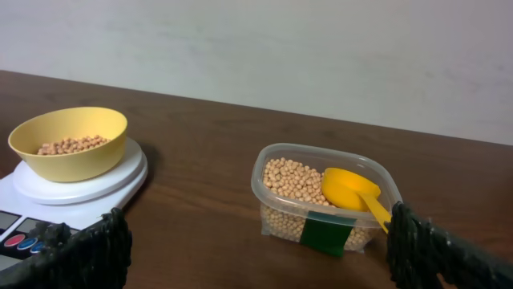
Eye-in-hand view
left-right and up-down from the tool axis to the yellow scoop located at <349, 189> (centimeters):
9.9 to the right, 8.6 down
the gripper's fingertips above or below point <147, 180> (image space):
below
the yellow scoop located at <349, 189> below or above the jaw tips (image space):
above
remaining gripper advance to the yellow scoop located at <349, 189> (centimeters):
15.8
